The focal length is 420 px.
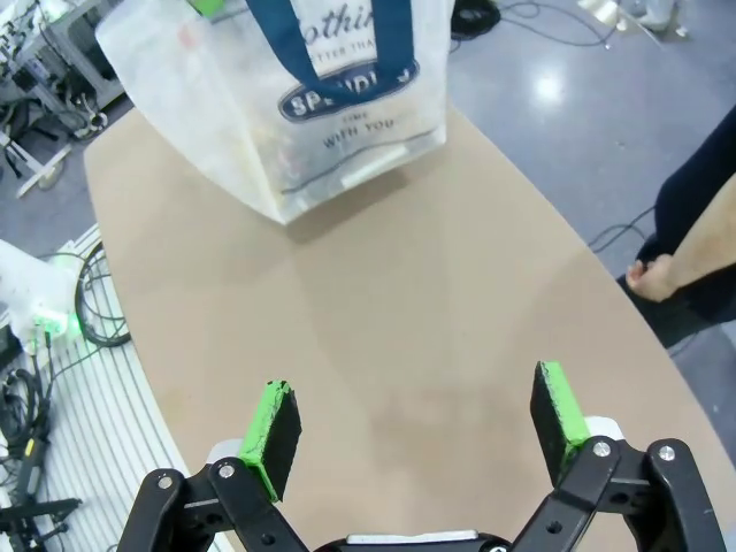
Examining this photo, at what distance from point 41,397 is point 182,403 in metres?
0.444

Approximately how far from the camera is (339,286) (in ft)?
1.557

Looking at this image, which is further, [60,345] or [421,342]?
[60,345]

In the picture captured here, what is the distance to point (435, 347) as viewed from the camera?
437 mm

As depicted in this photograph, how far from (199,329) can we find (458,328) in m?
0.303

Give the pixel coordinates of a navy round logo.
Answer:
(304,106)

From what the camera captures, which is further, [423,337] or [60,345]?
[60,345]

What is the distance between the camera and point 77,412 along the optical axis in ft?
2.012

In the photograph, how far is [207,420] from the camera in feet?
1.445

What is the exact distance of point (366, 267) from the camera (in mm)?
477

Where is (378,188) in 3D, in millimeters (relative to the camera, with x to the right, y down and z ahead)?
(21, -123, 511)

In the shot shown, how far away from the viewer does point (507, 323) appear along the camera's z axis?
43.4 cm

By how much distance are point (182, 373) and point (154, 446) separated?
0.710 ft

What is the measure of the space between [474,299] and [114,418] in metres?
0.600

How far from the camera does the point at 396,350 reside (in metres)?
0.442

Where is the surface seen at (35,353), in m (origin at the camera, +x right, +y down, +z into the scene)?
(-0.649, 0.133, 0.646)

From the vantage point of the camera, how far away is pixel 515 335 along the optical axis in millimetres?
428
